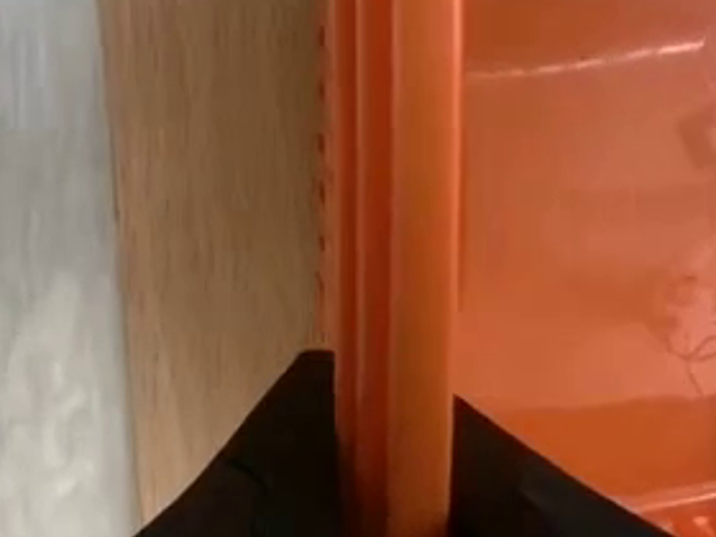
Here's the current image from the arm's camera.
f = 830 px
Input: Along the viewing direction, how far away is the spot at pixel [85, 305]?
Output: Its depth is about 17.2cm.
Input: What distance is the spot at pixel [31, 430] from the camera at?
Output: I'd estimate 17.4cm.
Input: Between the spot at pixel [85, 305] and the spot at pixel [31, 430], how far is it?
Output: They're about 3.0cm apart.
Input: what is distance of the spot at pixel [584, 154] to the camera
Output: It's 18.2cm away.
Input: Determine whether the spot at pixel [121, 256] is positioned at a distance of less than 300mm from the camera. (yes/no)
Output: yes
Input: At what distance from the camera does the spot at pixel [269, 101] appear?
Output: It's roughly 17.4cm from the lens.
